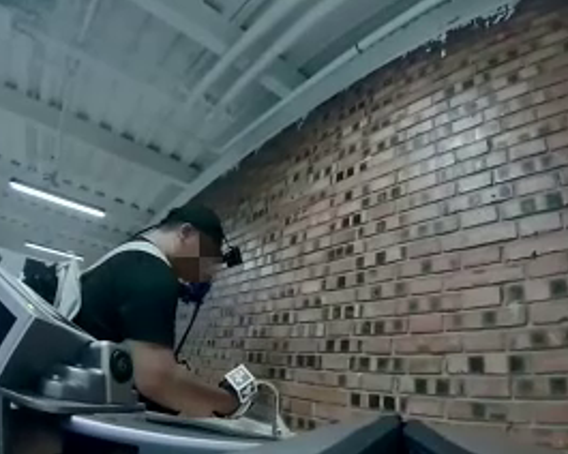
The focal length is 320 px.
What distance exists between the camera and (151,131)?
320.0 cm

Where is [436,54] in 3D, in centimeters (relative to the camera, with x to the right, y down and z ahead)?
(60.7, -78.7, 124.8)

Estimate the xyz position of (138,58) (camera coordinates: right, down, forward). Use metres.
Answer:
(-1.111, -1.198, 2.358)

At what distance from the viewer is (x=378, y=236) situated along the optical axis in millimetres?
1142

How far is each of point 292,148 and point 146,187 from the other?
2.756 m

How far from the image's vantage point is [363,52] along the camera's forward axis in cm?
150.8

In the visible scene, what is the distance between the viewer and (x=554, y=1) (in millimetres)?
837

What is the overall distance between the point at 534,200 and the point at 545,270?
21.1cm

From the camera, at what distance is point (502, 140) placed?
0.844 metres

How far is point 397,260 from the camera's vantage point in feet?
3.383

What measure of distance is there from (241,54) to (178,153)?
171.6 centimetres

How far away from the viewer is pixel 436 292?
865 millimetres

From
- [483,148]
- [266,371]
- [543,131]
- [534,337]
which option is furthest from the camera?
[266,371]

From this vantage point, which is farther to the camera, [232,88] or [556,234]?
[232,88]

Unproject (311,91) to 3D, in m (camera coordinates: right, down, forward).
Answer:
(0.129, -0.794, 1.883)

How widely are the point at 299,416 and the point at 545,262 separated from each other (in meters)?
1.073

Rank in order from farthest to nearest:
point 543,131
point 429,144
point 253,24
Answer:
point 253,24, point 429,144, point 543,131

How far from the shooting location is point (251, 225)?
2.032 metres

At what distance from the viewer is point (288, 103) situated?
2004 millimetres

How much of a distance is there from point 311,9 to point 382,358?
1619mm

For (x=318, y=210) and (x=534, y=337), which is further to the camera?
(x=318, y=210)

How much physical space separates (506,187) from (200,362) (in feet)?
6.616

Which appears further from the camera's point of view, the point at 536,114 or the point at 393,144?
the point at 393,144
